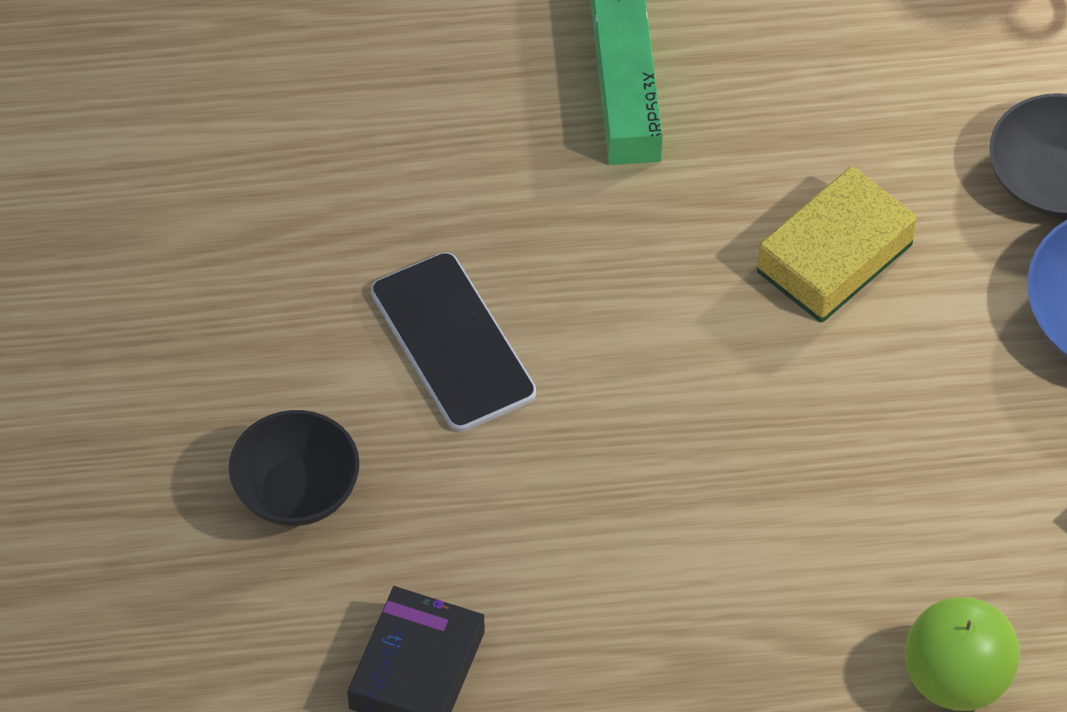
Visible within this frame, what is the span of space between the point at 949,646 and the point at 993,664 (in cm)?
3.4

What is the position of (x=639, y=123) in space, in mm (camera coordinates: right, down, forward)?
(86, -187, 2745)

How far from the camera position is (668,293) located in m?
2.699

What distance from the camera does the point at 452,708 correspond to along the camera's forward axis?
2.493 m

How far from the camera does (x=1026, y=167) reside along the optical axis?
108.76 inches

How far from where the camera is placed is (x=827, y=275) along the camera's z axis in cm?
266.2

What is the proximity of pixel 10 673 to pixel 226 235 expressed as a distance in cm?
42.0

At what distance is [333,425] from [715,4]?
0.537 m

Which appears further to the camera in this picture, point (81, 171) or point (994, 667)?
point (81, 171)

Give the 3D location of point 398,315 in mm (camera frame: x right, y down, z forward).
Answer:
(-106, -32, 2678)

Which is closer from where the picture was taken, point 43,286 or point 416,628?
point 416,628

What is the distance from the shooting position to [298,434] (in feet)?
8.551

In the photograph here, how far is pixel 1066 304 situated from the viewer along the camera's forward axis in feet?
8.817

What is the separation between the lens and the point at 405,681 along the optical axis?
8.126ft

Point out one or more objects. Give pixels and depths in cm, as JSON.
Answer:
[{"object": "bowl", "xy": [293, 467], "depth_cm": 260.6}, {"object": "phone", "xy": [453, 342], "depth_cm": 266.4}]

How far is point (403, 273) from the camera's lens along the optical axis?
270.0 cm

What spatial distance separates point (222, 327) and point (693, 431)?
38.2 centimetres
